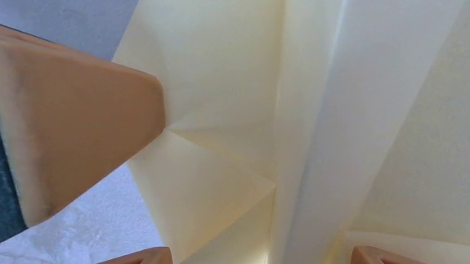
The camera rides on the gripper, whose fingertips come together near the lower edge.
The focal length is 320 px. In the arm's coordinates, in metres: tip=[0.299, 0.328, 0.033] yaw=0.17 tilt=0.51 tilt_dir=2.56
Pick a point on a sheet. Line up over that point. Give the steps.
Sheet: pixel (245, 74)
Going straight down, the gripper lands at: (279, 240)
Error right in the image ~ -0.015 m
Error up in the image ~ 0.056 m
Image right, in the arm's axes = (cos(yaw), sin(yaw)) = (cos(0.17), sin(0.17)) = (0.986, 0.169)
Image up, in the arm's axes = (-sin(yaw), cos(yaw)) = (-0.169, 0.986)
Move = error right * image right + error up * image up = -0.015 * (0.986, 0.169) + 0.056 * (-0.169, 0.986) = (-0.024, 0.053) m
Target = tip + move = (0.299, 0.328) + (-0.024, 0.053) = (0.275, 0.381) m
Distance to move = sqrt((-0.024)**2 + 0.053**2) = 0.058 m
Lined up already (within 0.02 m)? 0.058 >= 0.02, so no
